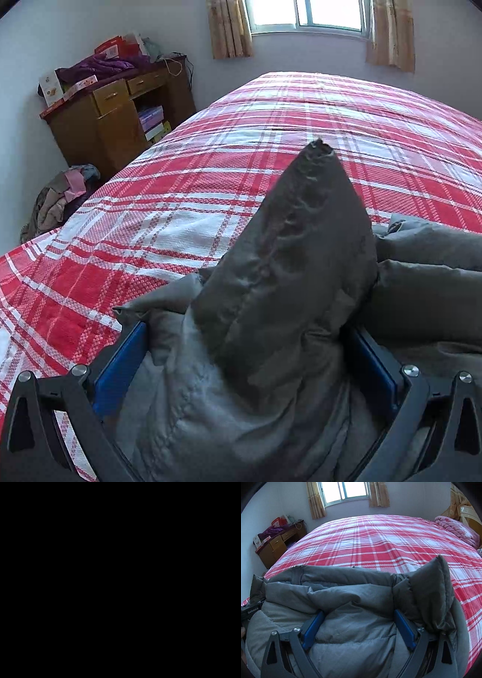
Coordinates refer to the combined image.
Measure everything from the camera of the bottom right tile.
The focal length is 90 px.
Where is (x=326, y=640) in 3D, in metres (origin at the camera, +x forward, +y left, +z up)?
(0.080, 0.032, -0.056)

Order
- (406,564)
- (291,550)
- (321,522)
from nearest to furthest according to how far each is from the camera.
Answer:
1. (406,564)
2. (291,550)
3. (321,522)

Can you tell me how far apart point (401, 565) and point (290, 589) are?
215mm

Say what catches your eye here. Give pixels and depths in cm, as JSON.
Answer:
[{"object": "grey padded coat", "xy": [346, 590], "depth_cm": 10.9}, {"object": "plaid bed", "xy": [376, 542], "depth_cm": 27.5}]

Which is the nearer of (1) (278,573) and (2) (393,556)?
(2) (393,556)

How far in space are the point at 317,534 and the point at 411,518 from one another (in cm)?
96.8

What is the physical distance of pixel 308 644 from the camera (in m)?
0.06

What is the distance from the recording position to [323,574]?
0.467 ft

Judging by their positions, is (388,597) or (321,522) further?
(321,522)

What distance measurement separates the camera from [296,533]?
136.2cm

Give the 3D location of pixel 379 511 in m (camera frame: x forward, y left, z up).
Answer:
(1.338, -0.414, 1.419)

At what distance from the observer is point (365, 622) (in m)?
0.10

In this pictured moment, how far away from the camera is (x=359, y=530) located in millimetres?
394

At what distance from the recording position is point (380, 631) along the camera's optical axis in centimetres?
9.1

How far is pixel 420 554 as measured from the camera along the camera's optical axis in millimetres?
203

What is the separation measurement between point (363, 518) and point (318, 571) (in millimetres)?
800

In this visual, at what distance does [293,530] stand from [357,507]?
4.296 ft

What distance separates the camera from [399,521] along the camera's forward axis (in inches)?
20.11
